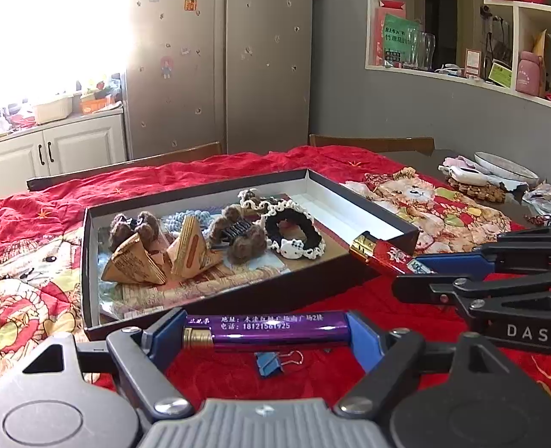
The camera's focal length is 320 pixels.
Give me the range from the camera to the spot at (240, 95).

It's roughly 140 cm from the lens.

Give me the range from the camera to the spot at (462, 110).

It's roughly 93 cm from the lens.

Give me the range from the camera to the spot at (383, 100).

It's roughly 125 cm from the lens.

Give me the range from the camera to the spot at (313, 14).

It's roughly 146 cm from the lens.

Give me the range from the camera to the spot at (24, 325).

It's roughly 21 cm from the lens.

